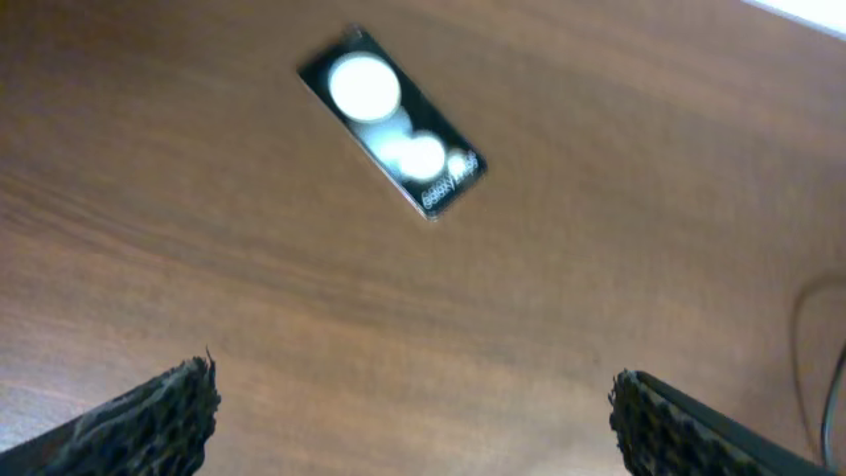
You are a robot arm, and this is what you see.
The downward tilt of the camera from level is 77 deg.
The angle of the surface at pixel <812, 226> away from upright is 90 deg.
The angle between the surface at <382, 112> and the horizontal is 1 deg.
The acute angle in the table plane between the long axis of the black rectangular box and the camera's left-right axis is 47 deg.
